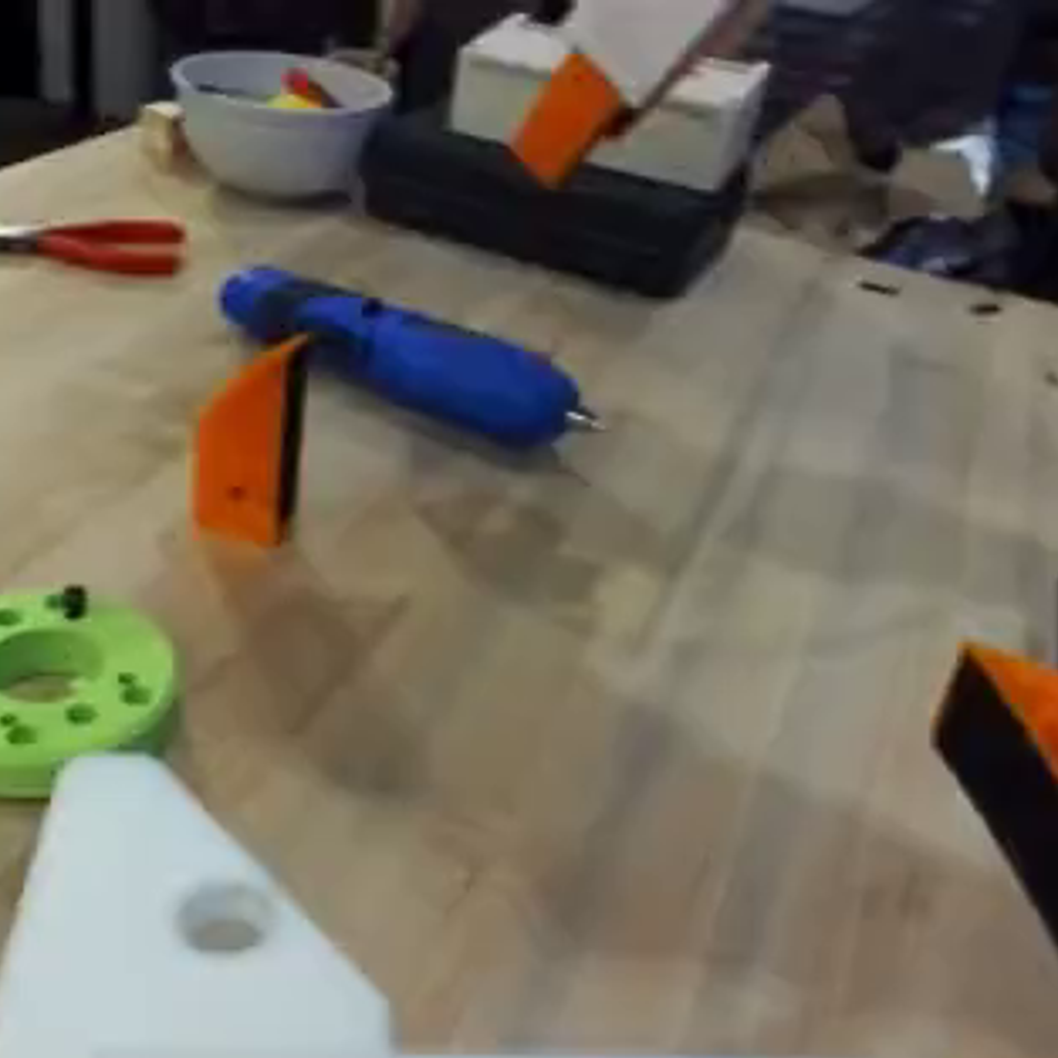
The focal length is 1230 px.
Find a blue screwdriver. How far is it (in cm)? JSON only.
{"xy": [451, 373], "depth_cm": 58.9}
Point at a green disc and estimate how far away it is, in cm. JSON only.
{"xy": [38, 677], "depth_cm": 42.2}
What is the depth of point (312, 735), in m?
0.419
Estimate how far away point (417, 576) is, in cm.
50.4
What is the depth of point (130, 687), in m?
0.400
